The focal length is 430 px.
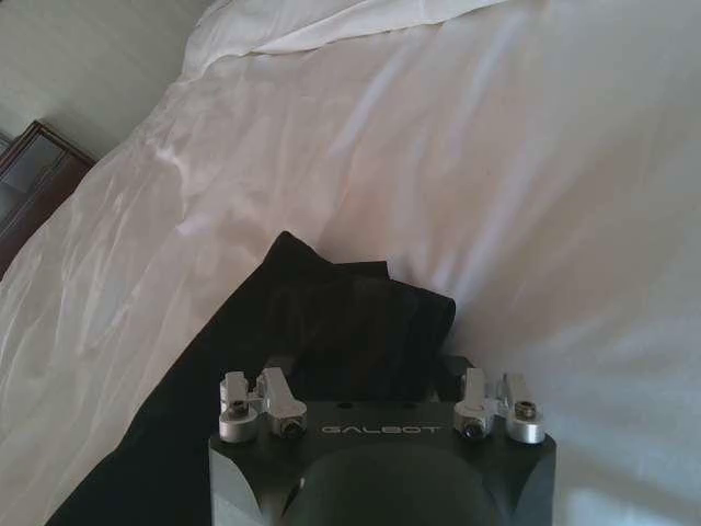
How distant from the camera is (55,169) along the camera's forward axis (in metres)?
2.560

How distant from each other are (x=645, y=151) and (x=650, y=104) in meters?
0.027

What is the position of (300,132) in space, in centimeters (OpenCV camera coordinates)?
(-4.2, -12.6, 40.1)

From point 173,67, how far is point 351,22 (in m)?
3.206

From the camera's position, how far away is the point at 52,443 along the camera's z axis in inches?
14.96

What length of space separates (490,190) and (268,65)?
50.2cm

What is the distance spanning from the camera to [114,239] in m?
0.632

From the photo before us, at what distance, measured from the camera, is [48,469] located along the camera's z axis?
35.6 cm

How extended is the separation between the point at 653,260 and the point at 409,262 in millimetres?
114

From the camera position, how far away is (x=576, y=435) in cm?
14.5

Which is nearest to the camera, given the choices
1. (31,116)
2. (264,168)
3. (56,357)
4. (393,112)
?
(393,112)

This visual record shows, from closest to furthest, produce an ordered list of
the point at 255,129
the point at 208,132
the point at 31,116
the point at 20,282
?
the point at 255,129, the point at 208,132, the point at 20,282, the point at 31,116

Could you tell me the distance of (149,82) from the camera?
3092 millimetres

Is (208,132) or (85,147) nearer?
(208,132)

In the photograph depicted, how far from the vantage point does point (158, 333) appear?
38.1 centimetres

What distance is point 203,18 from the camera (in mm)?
1210

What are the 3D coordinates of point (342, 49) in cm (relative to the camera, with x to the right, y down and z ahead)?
(-0.3, -22.7, 44.7)

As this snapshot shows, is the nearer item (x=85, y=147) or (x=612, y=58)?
(x=612, y=58)

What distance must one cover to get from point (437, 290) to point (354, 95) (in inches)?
8.94

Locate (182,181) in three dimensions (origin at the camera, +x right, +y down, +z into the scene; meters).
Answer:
(-0.230, -0.121, 0.603)

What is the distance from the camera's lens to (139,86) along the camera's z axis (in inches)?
120.72

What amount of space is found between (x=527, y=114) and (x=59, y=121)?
3.483 metres

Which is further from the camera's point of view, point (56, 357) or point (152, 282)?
point (56, 357)
